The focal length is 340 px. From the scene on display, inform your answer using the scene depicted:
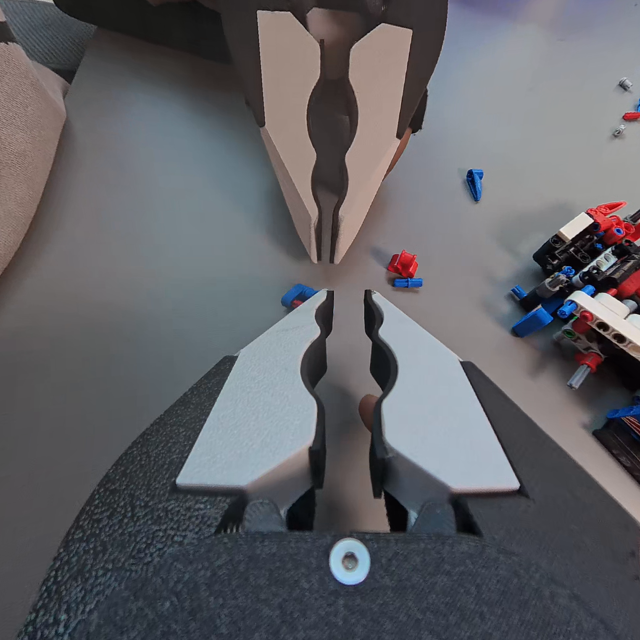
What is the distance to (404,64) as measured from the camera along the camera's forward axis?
14.1 cm

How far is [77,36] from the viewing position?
0.852 feet

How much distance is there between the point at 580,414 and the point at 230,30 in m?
0.236

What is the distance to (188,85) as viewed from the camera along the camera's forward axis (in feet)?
0.775

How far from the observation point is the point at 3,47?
0.589ft

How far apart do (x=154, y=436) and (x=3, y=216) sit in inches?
6.37

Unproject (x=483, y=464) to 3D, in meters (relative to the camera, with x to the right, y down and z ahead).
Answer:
(0.033, 0.029, 0.064)

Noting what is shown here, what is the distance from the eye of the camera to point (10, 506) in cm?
14.1

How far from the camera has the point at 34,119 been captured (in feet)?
0.614

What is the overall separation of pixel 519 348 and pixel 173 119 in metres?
0.249

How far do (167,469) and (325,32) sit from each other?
18.2 centimetres

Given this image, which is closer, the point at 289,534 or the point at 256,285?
the point at 289,534

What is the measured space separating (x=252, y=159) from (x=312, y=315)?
14.5cm

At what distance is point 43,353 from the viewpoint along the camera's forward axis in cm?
16.4

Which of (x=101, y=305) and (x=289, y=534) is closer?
(x=289, y=534)

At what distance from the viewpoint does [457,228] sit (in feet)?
0.667

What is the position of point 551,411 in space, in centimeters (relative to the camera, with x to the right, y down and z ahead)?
(11.9, 4.6, 16.2)

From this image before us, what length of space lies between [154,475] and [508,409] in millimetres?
76

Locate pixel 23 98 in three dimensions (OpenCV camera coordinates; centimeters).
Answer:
(-14.4, -10.9, 18.4)

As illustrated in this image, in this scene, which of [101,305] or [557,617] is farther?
[101,305]

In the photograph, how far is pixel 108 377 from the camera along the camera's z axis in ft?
0.529
